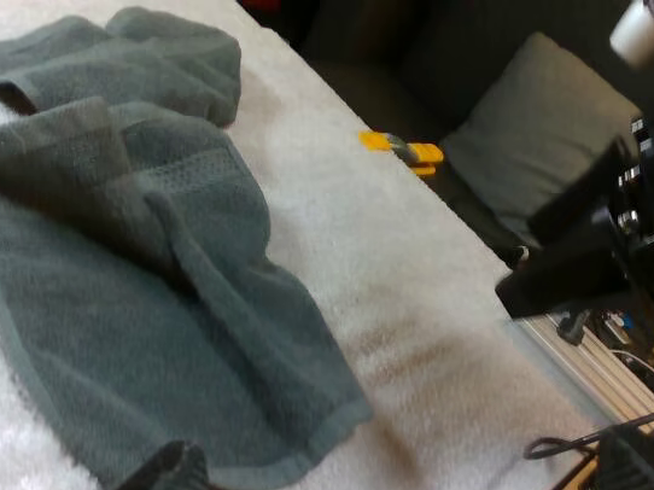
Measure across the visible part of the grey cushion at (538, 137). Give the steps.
Actual size ≈ 27.5 cm
Endpoints: (485, 200), (593, 72)
Size in the image = sqrt((593 - 485)^2 + (200 - 72)^2) = 167 px
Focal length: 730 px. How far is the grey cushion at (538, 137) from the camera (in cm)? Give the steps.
Depth = focal length * actual size / size in the image = 730 * 27.5 / 167 = 120.2 cm
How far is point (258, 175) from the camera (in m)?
0.61
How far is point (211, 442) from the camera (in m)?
0.38
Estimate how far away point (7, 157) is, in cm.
41.2
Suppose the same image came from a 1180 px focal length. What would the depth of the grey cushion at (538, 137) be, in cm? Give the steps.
Depth = focal length * actual size / size in the image = 1180 * 27.5 / 167 = 194.3 cm
